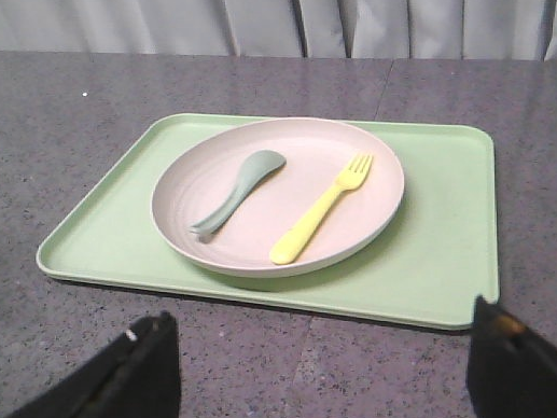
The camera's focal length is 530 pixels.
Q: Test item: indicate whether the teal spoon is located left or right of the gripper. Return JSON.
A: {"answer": "left"}
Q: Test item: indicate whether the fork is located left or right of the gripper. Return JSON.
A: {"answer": "right"}
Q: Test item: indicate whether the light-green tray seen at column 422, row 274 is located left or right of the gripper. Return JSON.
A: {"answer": "right"}
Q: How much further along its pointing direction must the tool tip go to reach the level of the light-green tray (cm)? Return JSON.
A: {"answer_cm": 26.8}
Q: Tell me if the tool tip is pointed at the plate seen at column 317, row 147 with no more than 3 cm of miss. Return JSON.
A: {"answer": false}
